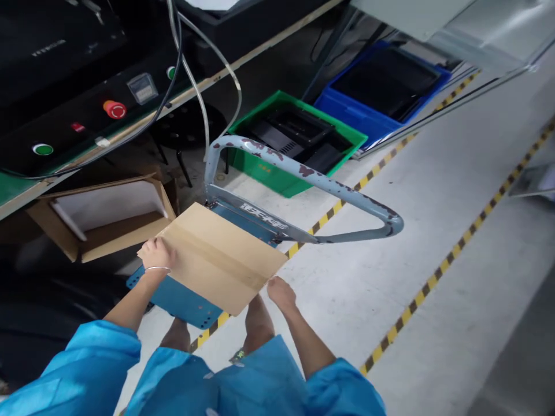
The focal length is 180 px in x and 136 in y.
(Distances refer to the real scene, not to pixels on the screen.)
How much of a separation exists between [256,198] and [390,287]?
112.8 cm

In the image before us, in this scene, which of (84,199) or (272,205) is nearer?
(84,199)

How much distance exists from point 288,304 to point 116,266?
40.17 inches

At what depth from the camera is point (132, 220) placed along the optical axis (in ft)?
2.628

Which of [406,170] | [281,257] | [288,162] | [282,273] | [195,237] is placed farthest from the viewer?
[406,170]

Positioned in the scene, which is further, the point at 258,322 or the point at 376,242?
the point at 376,242

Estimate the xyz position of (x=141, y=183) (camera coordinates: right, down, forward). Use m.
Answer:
(-0.671, -0.165, 0.784)

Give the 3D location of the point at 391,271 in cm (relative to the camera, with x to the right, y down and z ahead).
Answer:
(70.6, 54.7, 142.8)

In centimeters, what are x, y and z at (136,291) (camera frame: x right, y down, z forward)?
(-26.8, 21.6, 29.8)

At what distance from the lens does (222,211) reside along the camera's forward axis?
2.936 feet

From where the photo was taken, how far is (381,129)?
118.9cm

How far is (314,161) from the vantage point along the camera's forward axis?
92.9cm

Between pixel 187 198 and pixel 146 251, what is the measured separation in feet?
2.303

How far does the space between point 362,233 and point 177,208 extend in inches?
25.77

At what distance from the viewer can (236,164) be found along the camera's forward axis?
1.128 m

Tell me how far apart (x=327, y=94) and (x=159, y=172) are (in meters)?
1.053

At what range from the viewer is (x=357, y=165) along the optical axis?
1445 millimetres

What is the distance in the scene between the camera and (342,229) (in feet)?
4.326

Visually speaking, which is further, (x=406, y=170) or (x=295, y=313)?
(x=406, y=170)

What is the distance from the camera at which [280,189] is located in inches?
47.38

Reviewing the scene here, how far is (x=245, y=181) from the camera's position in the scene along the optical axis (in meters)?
1.173

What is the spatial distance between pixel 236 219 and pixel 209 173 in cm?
51.0

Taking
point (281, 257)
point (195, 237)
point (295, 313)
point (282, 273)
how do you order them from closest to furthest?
1. point (295, 313)
2. point (195, 237)
3. point (281, 257)
4. point (282, 273)
